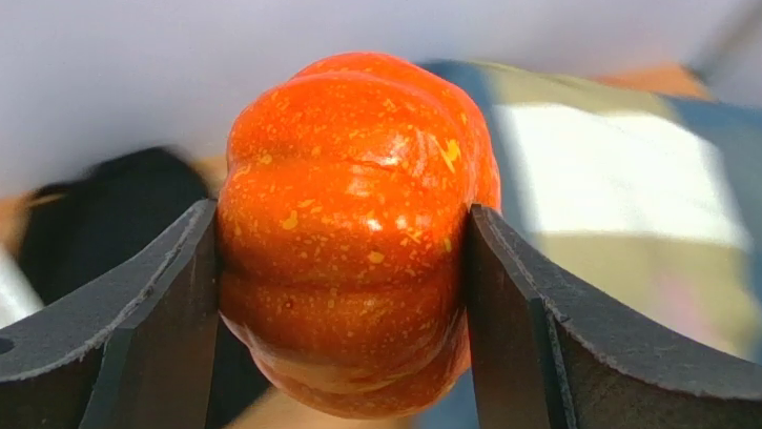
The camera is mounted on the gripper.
The orange pumpkin: how wide? Give it in cm.
4.8 cm
What's the z-distance of the orange pumpkin from the camera? Give it in cm.
12.8 cm
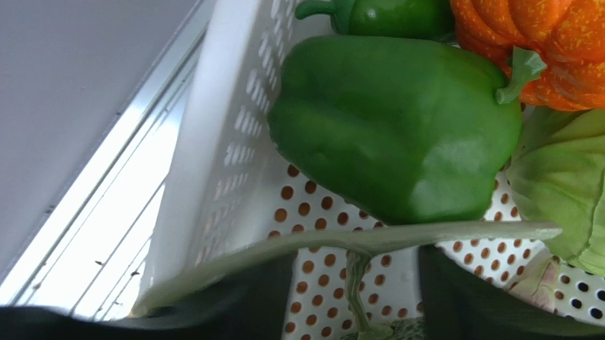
The green pepper located at <392, 127>: how wide? Give it in cm.
8.6 cm
What's the z-distance of the green pepper located at <392, 127> from the camera? Give it in cm.
11.9 cm
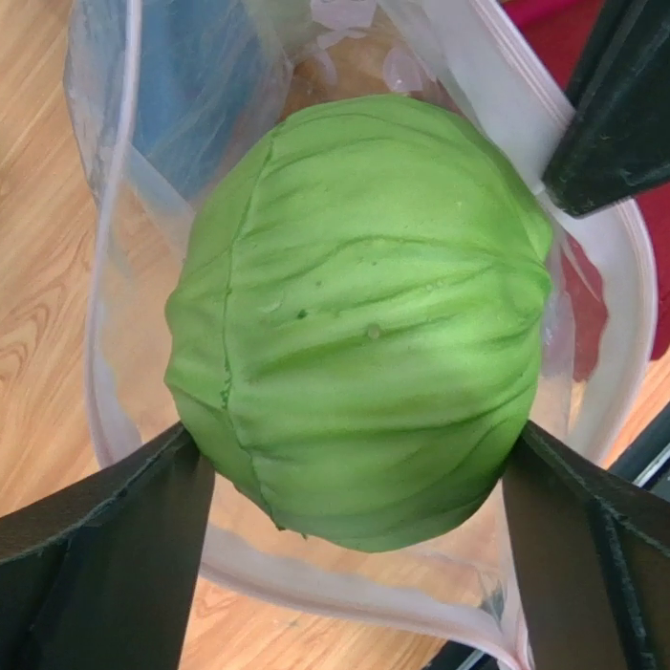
The pale green cabbage: how wide? Give it in cm.
7.1 cm
What's the z-distance of the pale green cabbage from the camera? Give it in cm.
10.2 cm
